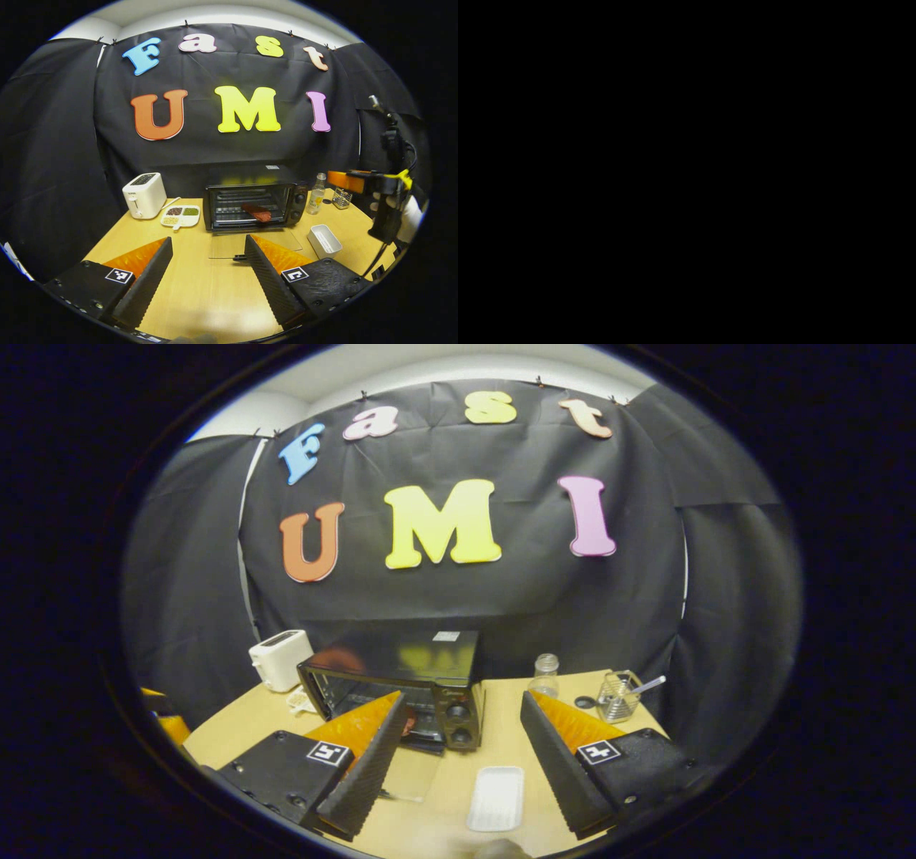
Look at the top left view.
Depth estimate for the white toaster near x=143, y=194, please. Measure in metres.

0.494 m.

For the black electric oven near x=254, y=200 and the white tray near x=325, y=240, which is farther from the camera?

The black electric oven.

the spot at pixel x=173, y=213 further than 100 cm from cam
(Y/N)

N.

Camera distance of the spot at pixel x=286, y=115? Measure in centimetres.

74.7 cm.

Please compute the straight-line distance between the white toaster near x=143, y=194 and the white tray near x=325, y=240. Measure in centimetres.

66.4 cm.

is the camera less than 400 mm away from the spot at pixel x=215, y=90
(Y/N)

N.

